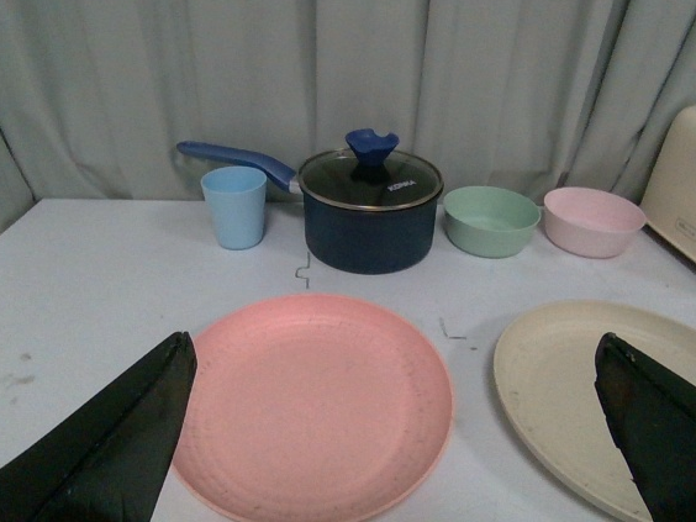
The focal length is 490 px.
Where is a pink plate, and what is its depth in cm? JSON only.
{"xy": [320, 416], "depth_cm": 39.5}
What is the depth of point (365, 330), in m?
0.479
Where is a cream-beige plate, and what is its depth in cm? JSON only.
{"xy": [544, 354], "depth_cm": 44.6}
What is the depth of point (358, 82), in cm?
59.1
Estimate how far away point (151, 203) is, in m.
0.716
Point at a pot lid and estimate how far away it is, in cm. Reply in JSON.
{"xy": [333, 177], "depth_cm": 56.8}
